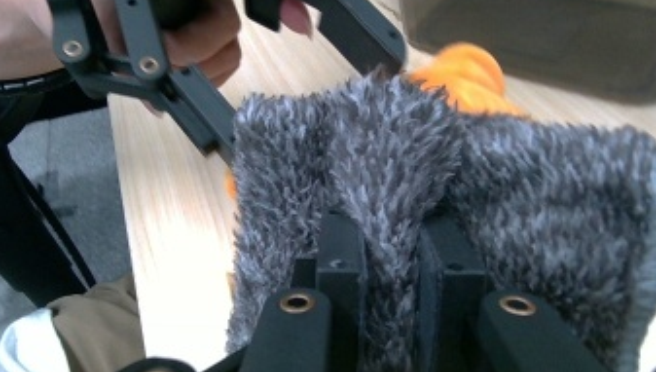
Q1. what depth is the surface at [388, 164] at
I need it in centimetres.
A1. About 8.3 centimetres.

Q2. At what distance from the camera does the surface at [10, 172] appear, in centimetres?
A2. About 39.2 centimetres.

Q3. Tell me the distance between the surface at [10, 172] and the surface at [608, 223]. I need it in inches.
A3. About 18.3 inches.

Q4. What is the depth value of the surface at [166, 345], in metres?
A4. About 0.218 metres.

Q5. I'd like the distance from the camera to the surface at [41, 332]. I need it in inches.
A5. About 12.6 inches.

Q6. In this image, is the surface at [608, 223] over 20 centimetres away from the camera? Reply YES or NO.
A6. NO.

